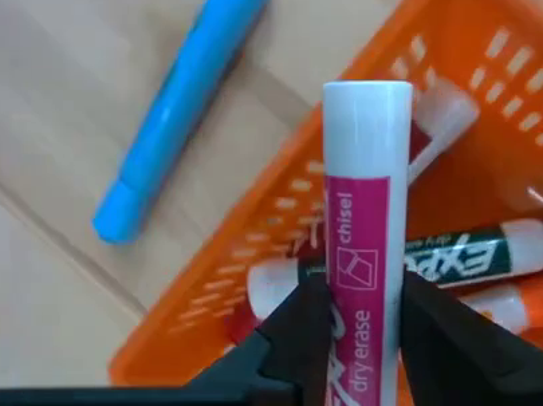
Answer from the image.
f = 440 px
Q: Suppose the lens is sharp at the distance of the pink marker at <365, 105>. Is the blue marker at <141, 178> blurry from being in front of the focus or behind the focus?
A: behind the focus
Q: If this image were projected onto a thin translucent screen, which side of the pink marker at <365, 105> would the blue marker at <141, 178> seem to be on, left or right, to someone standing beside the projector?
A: left
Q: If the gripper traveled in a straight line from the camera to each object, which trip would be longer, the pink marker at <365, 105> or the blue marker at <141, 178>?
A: the blue marker
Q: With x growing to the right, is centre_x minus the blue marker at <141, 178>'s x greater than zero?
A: yes
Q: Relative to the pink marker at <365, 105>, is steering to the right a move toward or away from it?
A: toward
